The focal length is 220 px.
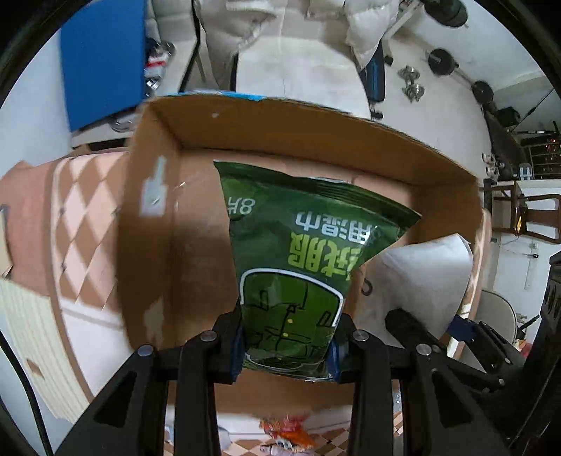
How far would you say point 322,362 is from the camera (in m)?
0.087

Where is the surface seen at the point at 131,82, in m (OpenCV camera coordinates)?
(-0.404, -0.418, 0.356)

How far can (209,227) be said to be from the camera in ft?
0.696

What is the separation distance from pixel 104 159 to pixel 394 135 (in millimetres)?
311

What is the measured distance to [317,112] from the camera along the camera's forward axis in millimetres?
123

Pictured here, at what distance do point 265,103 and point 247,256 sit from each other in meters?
0.100

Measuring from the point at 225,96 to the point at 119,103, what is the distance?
0.561 m

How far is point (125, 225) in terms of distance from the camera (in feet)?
0.372

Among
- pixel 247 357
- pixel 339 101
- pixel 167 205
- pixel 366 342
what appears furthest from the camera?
pixel 339 101

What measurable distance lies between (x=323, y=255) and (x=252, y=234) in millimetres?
25

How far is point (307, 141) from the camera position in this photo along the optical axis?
17.2cm

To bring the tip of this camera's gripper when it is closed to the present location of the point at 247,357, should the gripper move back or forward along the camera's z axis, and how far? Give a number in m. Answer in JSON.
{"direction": "back", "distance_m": 0.039}

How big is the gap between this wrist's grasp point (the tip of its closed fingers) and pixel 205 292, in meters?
0.122

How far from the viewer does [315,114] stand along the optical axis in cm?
12.5

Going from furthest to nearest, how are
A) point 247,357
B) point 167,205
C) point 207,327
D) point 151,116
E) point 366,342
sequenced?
point 207,327 → point 167,205 → point 151,116 → point 247,357 → point 366,342

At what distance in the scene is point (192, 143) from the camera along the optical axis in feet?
0.596

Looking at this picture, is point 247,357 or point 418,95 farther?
point 418,95

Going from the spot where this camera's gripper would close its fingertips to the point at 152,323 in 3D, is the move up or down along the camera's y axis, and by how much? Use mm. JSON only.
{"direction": "down", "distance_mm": 41}

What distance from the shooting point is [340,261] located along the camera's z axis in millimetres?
72

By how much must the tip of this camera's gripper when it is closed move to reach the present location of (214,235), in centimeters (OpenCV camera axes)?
(-6.9, -3.7, 8.4)

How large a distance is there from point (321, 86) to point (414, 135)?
36.24 inches

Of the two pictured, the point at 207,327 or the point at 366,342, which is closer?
the point at 366,342

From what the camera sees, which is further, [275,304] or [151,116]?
[151,116]

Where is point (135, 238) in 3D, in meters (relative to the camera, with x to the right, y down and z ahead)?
(-0.104, 0.000, 0.128)

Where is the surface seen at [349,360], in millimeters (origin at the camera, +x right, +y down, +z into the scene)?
(25, 46, 68)

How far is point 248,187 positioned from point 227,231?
0.495ft

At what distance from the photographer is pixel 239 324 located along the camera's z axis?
0.087m
